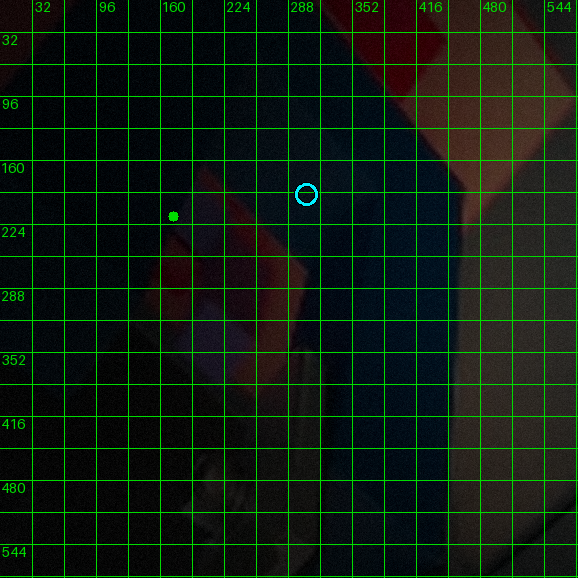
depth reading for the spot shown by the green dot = 12.2cm
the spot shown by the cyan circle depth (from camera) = 17.6cm
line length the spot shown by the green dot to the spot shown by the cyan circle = 5.9cm
